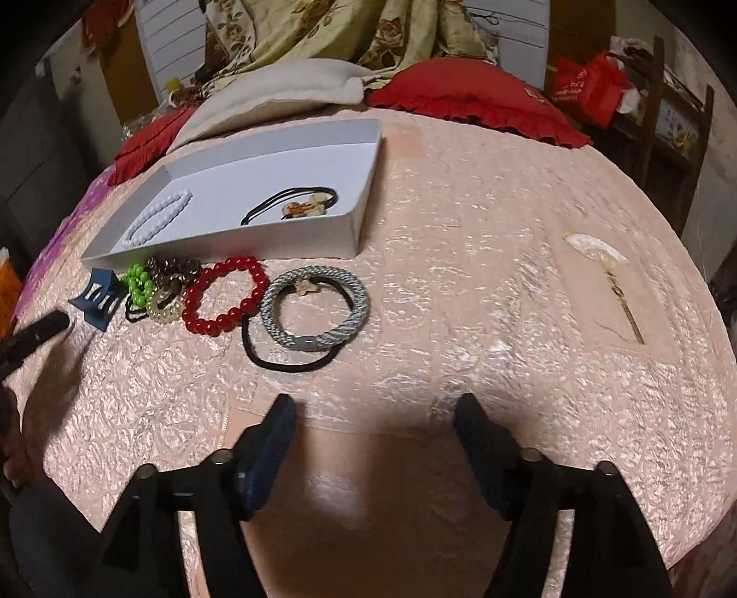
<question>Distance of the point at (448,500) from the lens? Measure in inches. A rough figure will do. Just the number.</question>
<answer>4</answer>
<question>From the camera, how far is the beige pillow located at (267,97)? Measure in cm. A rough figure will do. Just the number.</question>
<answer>34</answer>
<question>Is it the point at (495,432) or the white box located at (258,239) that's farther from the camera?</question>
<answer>white box located at (258,239)</answer>
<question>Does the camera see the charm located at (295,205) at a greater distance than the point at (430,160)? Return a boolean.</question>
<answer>False</answer>
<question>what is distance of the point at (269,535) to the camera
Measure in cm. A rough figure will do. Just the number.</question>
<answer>9</answer>
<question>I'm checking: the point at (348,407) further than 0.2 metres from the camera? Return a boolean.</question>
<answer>False</answer>
